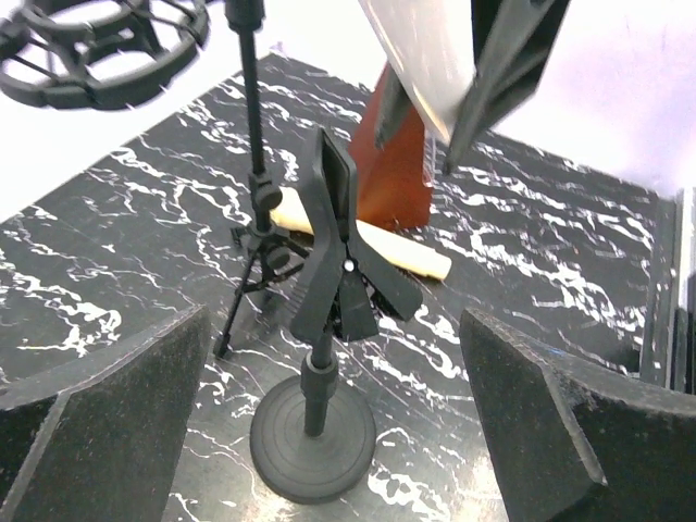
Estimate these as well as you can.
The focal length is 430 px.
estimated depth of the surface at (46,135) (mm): 504
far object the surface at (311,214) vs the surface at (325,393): surface at (325,393)
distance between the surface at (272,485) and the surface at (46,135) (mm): 475
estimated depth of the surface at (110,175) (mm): 558
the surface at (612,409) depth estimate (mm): 68
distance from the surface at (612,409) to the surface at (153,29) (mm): 233
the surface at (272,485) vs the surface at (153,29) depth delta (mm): 142
